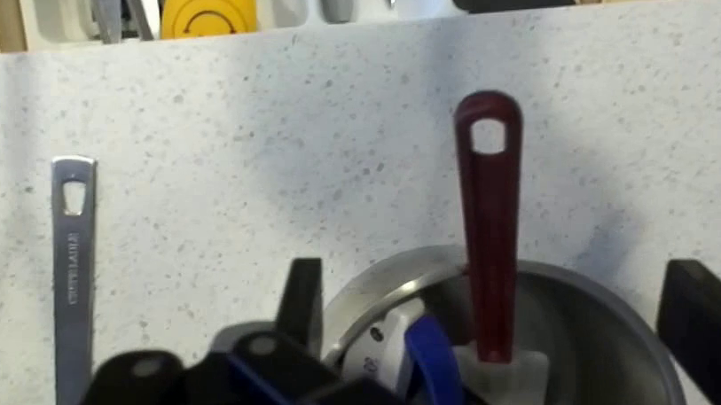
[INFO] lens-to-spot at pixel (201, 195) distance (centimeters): 34.0
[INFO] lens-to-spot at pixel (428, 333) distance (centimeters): 27.1
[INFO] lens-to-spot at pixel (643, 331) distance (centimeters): 27.2
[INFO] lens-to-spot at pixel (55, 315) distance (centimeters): 33.3
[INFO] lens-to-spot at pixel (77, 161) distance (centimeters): 33.0
